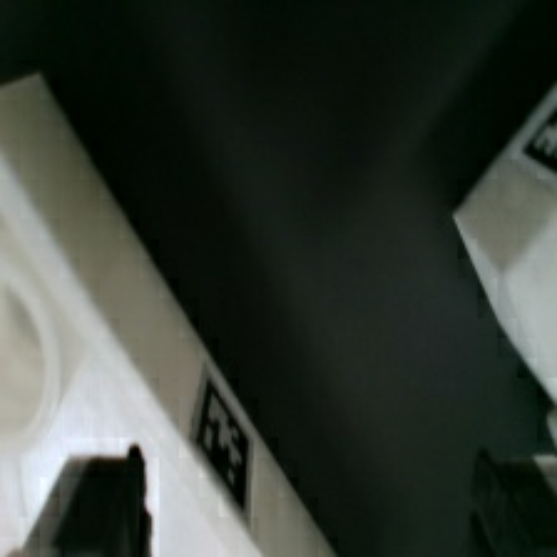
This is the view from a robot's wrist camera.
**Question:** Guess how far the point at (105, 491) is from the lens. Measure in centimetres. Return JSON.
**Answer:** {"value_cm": 7.1}

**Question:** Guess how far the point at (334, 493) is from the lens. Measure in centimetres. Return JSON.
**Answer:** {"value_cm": 15.0}

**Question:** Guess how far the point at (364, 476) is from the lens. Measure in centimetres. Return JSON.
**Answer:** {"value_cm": 14.9}

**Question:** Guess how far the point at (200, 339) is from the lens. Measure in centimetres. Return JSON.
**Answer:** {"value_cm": 13.5}

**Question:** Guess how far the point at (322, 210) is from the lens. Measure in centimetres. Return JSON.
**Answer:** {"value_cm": 12.7}

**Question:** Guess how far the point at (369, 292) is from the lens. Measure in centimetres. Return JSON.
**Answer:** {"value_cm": 13.3}

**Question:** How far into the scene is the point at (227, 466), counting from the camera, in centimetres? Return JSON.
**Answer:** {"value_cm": 12.2}

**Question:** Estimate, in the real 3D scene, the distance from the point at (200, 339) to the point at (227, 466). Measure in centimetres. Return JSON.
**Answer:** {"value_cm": 2.7}

